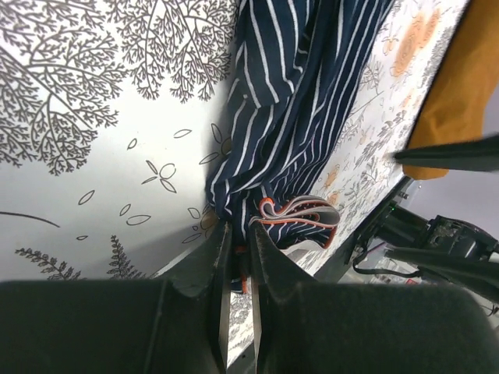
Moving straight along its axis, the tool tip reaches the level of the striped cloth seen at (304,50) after 0.032 m.
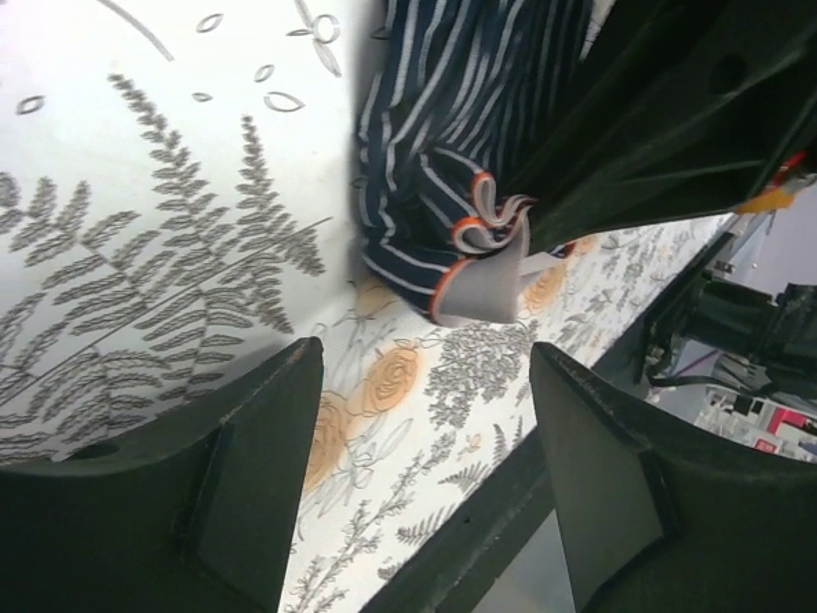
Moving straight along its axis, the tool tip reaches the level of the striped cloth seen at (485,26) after 0.066 m.
